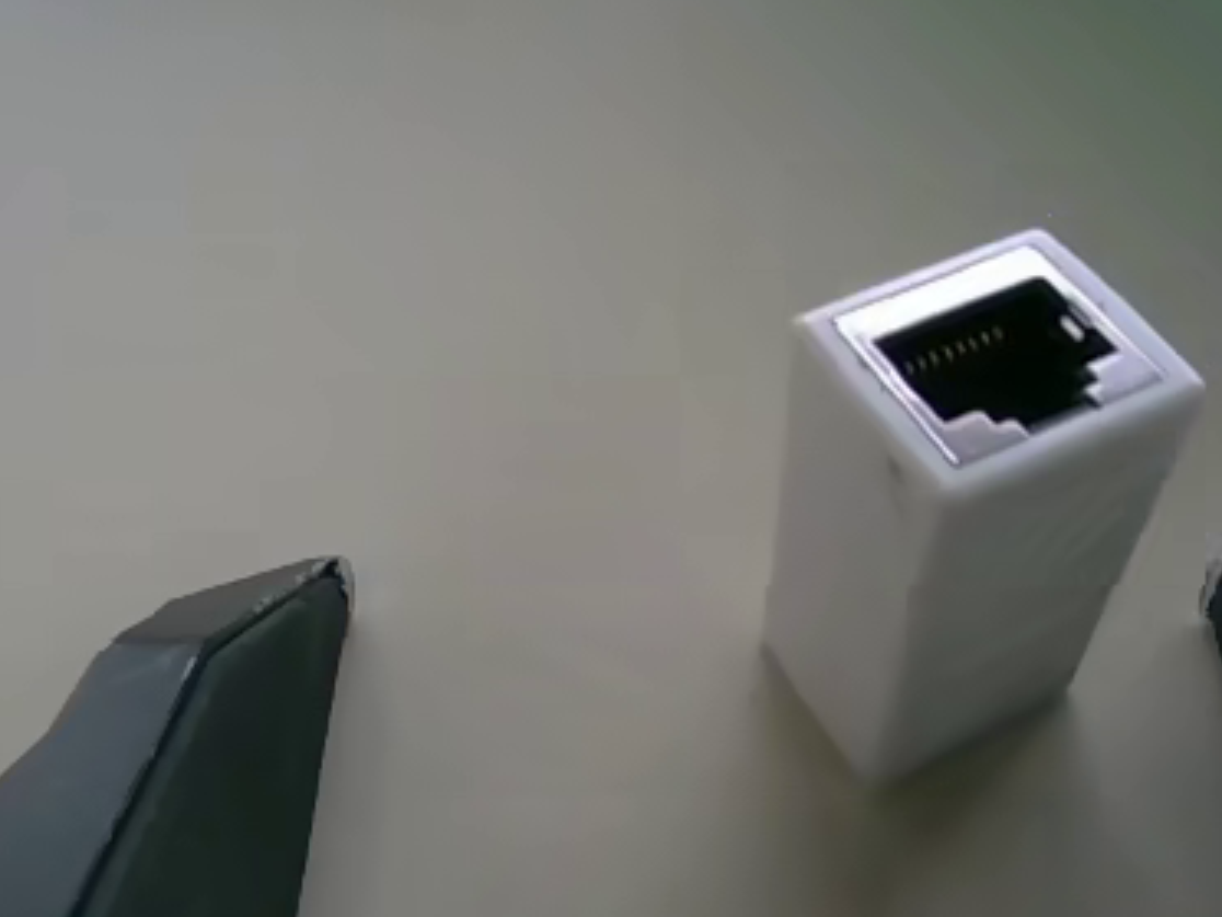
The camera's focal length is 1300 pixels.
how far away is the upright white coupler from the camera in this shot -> 76 millimeters.
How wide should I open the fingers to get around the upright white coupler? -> Around 34 millimeters, I'd say.
